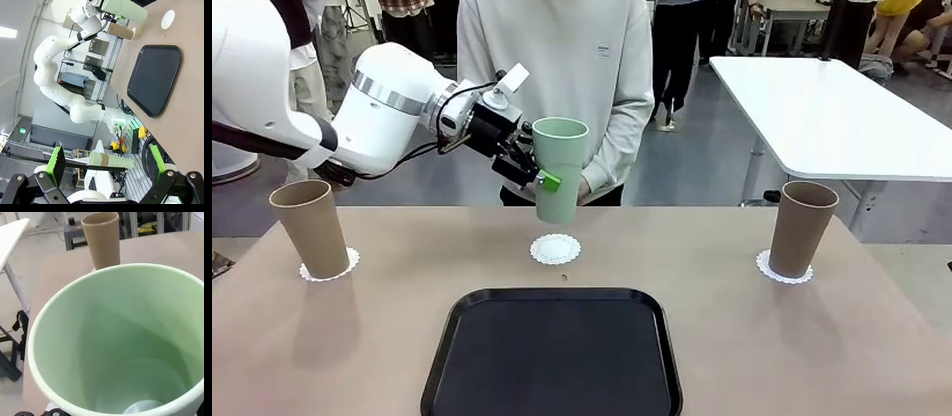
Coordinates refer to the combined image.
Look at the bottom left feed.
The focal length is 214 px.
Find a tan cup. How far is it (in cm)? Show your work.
Location: (102, 238)
Opposite edges: (87, 243), (119, 235)
Size in the image = √((119 - 87)² + (243 - 235)²) = 33 px
True size ≈ 7.5 cm
Depth = focal length · true size / size in the image = 214 · 7.5 / 33 = 48.6 cm
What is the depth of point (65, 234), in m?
1.97
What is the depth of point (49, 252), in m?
2.54
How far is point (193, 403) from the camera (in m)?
0.06
